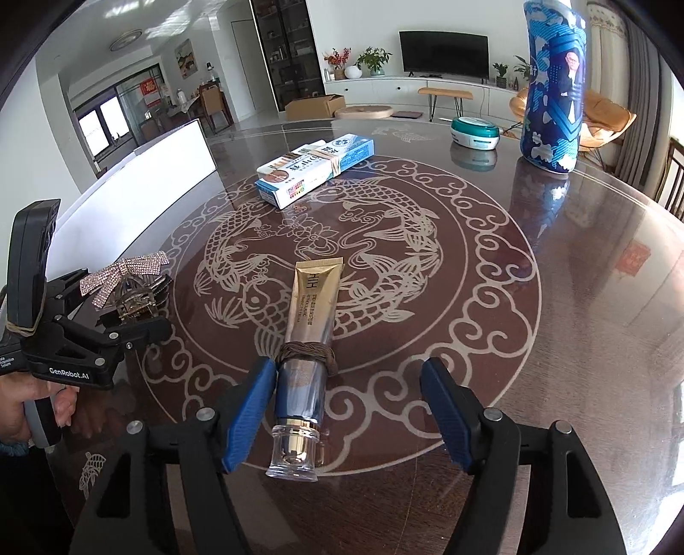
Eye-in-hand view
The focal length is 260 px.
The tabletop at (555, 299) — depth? 13.5 centimetres
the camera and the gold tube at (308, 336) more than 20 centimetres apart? no
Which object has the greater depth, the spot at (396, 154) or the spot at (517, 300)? the spot at (396, 154)
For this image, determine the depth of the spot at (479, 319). 13.8 centimetres
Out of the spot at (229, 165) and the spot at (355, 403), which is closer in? the spot at (355, 403)
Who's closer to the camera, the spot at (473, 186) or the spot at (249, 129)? the spot at (473, 186)
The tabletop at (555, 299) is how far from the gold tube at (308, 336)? 15.9 centimetres
